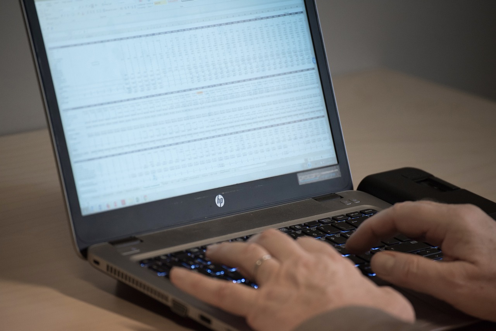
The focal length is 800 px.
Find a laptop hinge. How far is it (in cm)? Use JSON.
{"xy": [125, 242], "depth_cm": 79.8}
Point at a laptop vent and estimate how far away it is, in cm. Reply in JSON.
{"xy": [136, 284], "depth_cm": 73.0}
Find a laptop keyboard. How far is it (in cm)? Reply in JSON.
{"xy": [310, 228], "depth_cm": 83.0}
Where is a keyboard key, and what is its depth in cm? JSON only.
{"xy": [409, 247], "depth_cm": 79.9}
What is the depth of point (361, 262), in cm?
76.7
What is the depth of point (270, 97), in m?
0.89
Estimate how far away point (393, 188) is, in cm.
94.0
